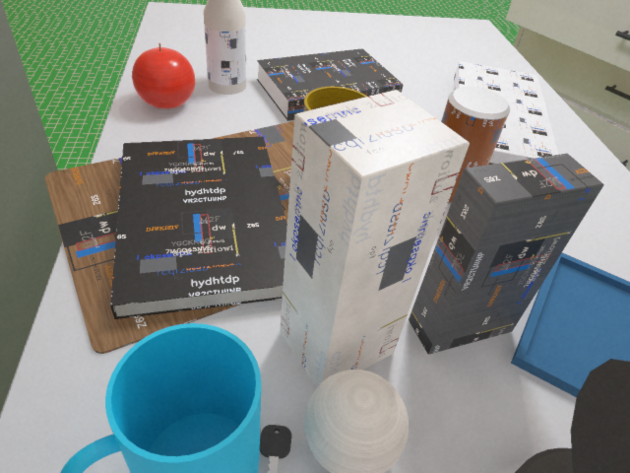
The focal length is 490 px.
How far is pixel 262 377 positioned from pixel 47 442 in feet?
0.52

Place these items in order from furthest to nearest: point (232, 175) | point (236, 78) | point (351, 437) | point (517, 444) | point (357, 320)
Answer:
point (236, 78), point (232, 175), point (517, 444), point (357, 320), point (351, 437)

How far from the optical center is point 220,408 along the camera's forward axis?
0.36 metres

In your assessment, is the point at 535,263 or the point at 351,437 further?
the point at 535,263

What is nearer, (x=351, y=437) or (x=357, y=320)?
(x=351, y=437)

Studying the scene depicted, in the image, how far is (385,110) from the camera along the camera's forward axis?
11.70 inches

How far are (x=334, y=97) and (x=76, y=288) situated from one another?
343mm

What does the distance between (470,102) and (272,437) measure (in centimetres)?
38.1

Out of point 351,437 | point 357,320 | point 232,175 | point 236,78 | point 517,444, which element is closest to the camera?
point 351,437

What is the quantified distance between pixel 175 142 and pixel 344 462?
422 mm

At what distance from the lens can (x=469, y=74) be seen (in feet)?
2.57

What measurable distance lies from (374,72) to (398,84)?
0.151 ft

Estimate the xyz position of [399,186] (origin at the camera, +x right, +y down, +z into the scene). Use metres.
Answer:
(0.046, -0.027, 0.270)

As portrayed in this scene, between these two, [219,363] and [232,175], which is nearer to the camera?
[219,363]

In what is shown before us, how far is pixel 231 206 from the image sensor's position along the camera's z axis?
20.39 inches

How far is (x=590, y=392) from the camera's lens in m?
0.26

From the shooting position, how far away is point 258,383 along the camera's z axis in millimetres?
274

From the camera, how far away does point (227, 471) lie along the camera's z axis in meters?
0.27

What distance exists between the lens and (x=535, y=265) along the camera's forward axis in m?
0.39

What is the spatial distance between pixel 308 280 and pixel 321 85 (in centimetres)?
44.1

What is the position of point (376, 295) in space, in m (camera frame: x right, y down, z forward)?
(0.042, 0.040, 0.340)

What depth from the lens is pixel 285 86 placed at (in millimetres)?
698

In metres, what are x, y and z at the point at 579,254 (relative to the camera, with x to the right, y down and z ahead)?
(0.293, 0.020, 0.546)
